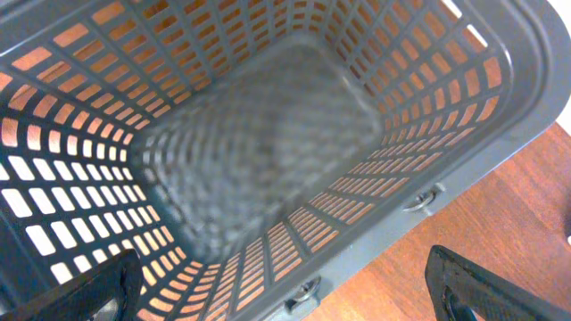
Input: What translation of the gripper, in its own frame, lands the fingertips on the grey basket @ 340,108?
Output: Right: 0.085 meters, down: 0.056 meters and forward: 0.383 meters
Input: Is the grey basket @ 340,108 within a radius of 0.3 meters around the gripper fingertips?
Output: No
